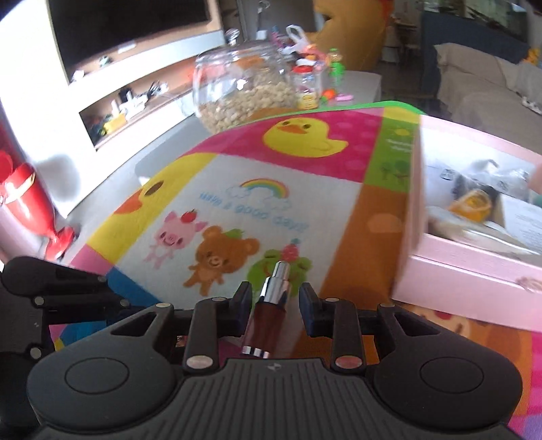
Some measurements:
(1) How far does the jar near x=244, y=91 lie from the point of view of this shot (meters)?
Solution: about 0.548 meters
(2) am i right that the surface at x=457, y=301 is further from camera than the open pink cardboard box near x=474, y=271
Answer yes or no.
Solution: yes
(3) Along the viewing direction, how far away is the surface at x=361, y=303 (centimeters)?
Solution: about 16.8 centimeters
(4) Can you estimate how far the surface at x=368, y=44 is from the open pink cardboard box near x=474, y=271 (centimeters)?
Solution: about 207.3 centimeters
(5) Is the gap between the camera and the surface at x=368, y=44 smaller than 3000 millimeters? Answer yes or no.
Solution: yes
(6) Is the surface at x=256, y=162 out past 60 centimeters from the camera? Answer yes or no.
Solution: no
